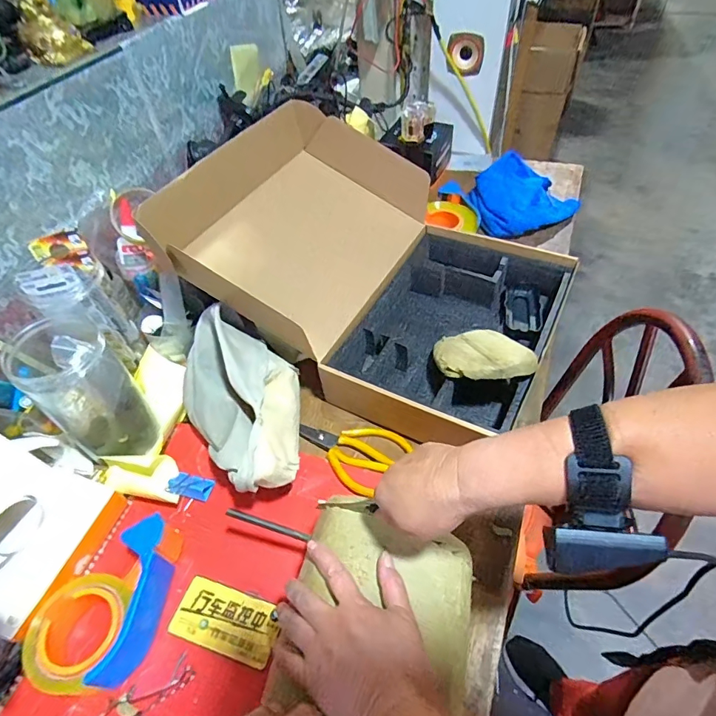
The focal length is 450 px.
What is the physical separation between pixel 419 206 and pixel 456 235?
8.2cm

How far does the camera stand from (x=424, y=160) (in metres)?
0.919

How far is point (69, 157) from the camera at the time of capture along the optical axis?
2.081 feet

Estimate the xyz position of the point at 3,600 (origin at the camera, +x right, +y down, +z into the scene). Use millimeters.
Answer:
(-353, 241, 450)

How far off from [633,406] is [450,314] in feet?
1.452

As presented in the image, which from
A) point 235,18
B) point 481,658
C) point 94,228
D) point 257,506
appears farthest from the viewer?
point 235,18

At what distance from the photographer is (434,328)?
27.55 inches

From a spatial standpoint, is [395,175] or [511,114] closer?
[395,175]

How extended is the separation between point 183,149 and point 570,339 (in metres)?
1.353

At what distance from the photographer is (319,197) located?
0.780 meters

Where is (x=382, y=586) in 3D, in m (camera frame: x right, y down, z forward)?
(0.021, 0.194, 0.379)

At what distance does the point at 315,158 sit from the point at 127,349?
43.9cm

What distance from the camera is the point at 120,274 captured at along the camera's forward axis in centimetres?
70.1

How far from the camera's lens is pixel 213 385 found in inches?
22.82

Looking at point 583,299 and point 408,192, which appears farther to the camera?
point 583,299

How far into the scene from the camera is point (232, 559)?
51.5cm

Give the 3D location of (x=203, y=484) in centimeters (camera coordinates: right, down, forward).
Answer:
(-19.1, 15.7, 55.6)

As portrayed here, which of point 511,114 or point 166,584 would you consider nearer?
point 166,584

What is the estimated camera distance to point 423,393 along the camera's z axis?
0.628 m

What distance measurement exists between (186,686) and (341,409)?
352 mm

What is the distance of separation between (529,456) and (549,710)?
3.273 ft

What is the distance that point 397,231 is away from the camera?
0.781 meters

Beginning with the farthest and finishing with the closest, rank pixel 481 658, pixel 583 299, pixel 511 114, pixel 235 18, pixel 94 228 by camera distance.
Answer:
pixel 511 114 > pixel 583 299 > pixel 235 18 > pixel 94 228 > pixel 481 658
